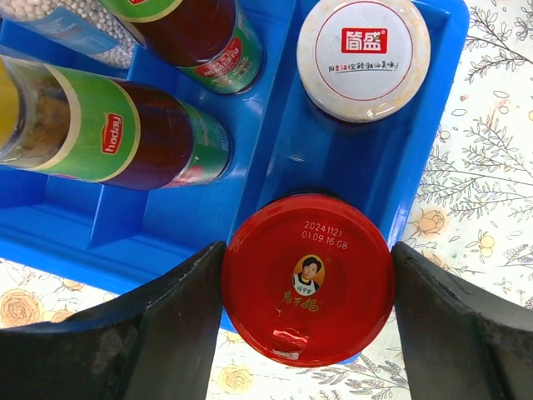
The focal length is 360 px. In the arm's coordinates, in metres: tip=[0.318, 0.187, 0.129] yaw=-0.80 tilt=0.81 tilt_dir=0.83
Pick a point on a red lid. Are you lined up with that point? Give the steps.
Red lid: pixel (308, 312)
Where the gripper would land if lowered vertically: (308, 248)
Error right in the image: about 0.001 m
Error up in the image: about -0.020 m
Image right, in the arm's axes = (cos(yaw), sin(yaw)) = (cos(-0.80), sin(-0.80)) = (0.697, -0.717)
Image up, in the arm's axes = (-sin(yaw), cos(yaw)) = (0.717, 0.697)
Move = error right * image right + error up * image up = 0.001 * (0.697, -0.717) + (-0.020) * (0.717, 0.697) = (-0.014, -0.015) m
New position = tip + move = (0.318, 0.187) + (-0.014, -0.015) = (0.304, 0.172) m
Distance to move = sqrt((-0.014)^2 + (-0.015)^2) = 0.021 m
Lined up (within 0.02 m)? 0.021 >= 0.02, so no
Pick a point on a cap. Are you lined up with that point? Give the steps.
Cap: pixel (365, 37)
Where the gripper would land if lowered vertically: (308, 248)
Error right in the image: about 0.025 m
Error up in the image: about 0.093 m
Image right, in the arm's axes = (cos(yaw), sin(yaw)) = (cos(-0.80), sin(-0.80)) = (0.697, -0.717)
Image up, in the arm's axes = (-sin(yaw), cos(yaw)) = (0.717, 0.697)
Move = error right * image right + error up * image up = 0.025 * (0.697, -0.717) + 0.093 * (0.717, 0.697) = (0.084, 0.047) m
New position = tip + move = (0.318, 0.187) + (0.084, 0.047) = (0.402, 0.234) m
Distance to move = sqrt(0.084^2 + 0.047^2) = 0.096 m
Lined up (within 0.02 m)? 0.096 >= 0.02, so no
